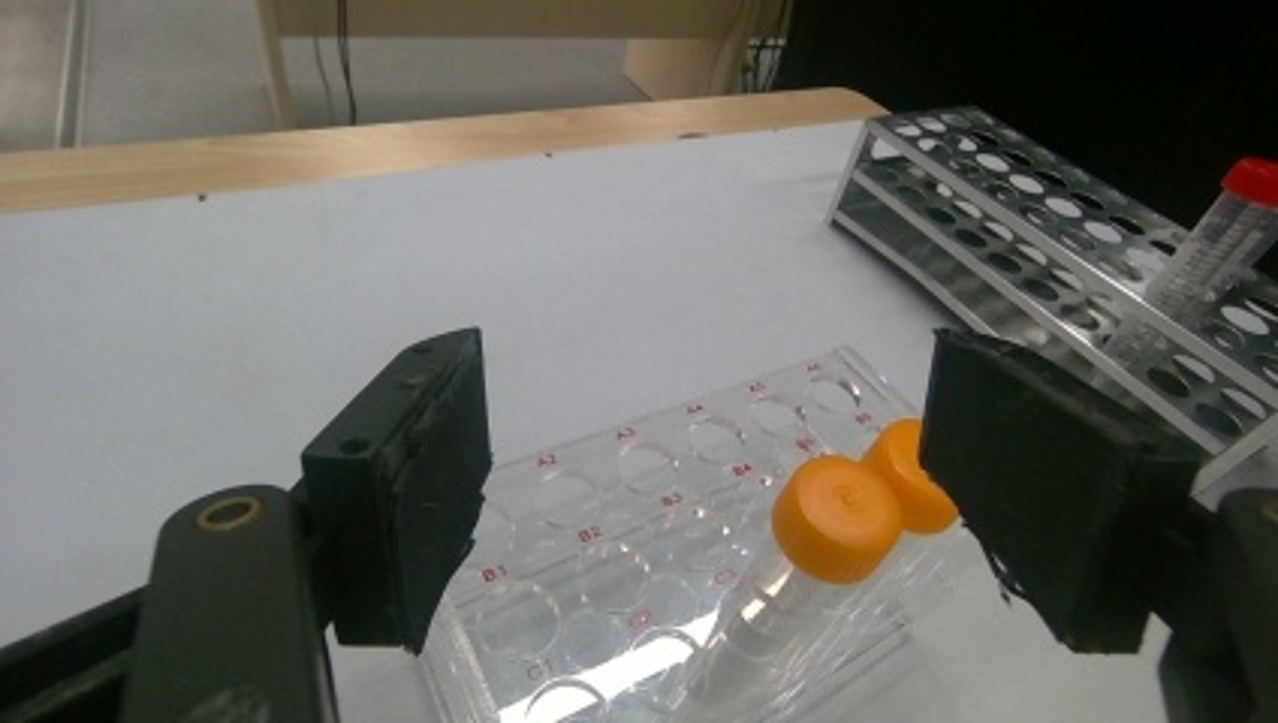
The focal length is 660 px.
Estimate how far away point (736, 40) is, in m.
1.737
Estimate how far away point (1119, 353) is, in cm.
30.1
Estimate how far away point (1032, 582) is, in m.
0.078
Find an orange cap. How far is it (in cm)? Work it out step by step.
Pixel: (836, 510)
Opposite edges: (787, 489), (887, 551)
Size in the image = sqrt((887 - 787)^2 + (551 - 489)^2) = 118 px
True size: about 1.9 cm
Distance = focal length * true size / size in the image = 660 * 1.9 / 118 = 10.6 cm
